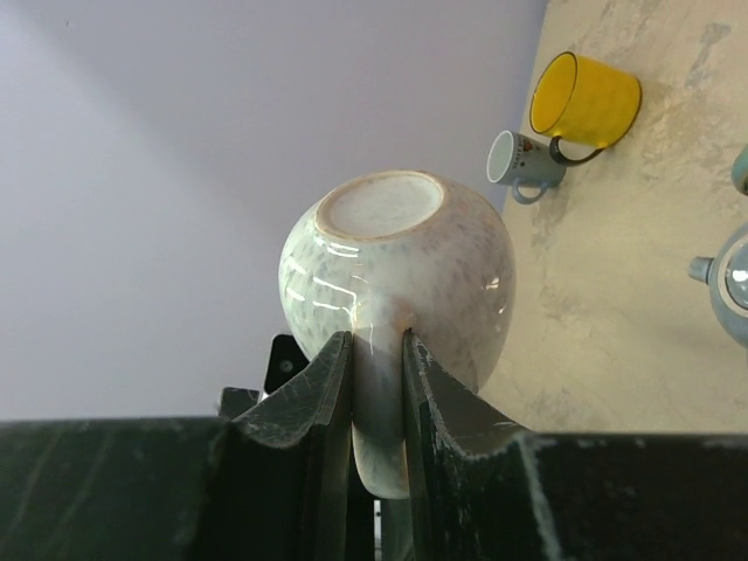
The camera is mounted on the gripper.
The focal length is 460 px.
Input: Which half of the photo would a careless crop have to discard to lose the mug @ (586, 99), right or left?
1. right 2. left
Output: 1. right
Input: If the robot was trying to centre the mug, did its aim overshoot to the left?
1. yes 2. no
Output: 1. yes
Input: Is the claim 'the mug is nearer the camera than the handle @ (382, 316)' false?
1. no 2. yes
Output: 2. yes
